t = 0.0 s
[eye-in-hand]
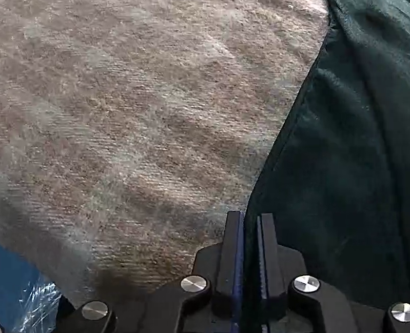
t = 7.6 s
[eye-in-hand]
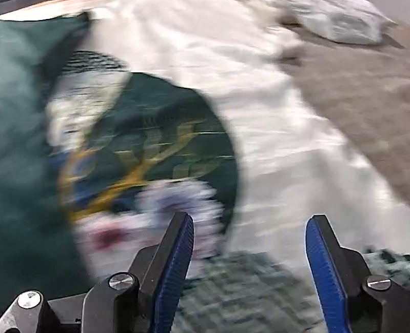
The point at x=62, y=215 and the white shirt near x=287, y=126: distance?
They're about 19.8 cm apart.
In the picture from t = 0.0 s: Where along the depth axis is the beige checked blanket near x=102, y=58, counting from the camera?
The depth is 14.3 cm.
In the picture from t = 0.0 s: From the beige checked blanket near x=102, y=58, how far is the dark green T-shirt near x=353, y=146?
Approximately 13.8 cm.
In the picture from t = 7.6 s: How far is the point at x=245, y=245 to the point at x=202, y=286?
Best guess: 3.9 cm.
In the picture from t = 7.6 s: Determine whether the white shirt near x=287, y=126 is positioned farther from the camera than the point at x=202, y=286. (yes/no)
Yes
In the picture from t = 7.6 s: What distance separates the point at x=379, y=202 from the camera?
It's 20.7 cm away.
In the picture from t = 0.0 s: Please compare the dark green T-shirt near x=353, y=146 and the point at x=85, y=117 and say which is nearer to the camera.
Looks like the point at x=85, y=117.
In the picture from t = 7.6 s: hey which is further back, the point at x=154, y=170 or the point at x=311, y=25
Probably the point at x=311, y=25.
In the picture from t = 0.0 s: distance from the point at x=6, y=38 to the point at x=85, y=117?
Estimated: 7.5 cm.
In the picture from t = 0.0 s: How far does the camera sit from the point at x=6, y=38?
I'd estimate 13.7 cm.
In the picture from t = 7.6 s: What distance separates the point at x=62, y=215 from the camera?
Roughly 20.1 cm.
